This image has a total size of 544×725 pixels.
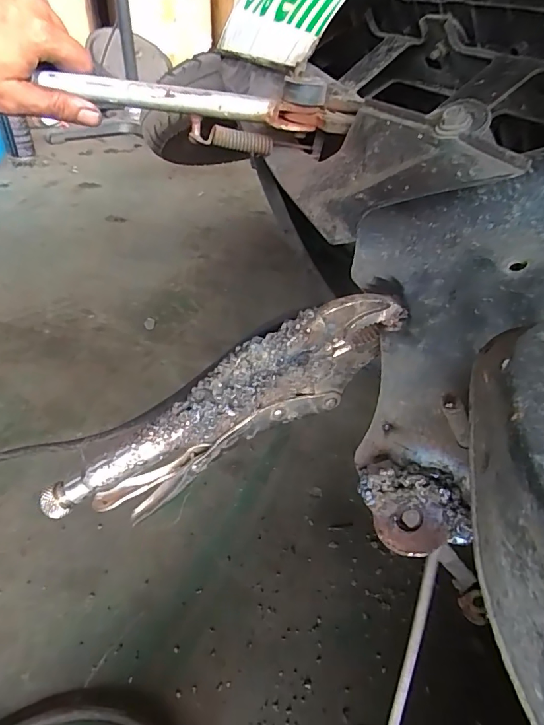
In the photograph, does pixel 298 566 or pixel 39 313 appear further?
pixel 39 313

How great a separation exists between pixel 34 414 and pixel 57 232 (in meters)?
0.546

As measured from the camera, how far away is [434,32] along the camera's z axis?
0.349 metres

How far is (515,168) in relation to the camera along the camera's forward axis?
0.659 ft

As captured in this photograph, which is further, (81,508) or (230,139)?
(81,508)

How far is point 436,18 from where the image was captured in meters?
0.337

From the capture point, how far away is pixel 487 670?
375mm

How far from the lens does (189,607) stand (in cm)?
40.5

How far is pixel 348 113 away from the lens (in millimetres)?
352

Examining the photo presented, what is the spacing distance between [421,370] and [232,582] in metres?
0.308

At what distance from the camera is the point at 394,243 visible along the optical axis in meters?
0.267

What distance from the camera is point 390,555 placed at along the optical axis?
17.70 inches

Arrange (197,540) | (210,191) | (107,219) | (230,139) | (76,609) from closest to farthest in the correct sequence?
1. (230,139)
2. (76,609)
3. (197,540)
4. (107,219)
5. (210,191)

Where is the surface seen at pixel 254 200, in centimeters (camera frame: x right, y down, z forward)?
(-4.3, -40.1, 111.9)

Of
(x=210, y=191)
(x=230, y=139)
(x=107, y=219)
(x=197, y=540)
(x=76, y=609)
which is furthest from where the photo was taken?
(x=210, y=191)

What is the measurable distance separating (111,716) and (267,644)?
0.127 m

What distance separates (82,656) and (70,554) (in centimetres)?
9.3

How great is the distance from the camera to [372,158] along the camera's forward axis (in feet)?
0.965

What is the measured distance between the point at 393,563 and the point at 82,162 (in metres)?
1.310

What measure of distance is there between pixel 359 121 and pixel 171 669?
1.456 ft

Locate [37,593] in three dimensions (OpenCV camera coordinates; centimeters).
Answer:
(-21.1, 20.8, 40.7)

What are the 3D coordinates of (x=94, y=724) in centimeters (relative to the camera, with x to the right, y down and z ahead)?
(-13.2, 26.9, 33.6)

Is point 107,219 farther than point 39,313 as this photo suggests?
Yes
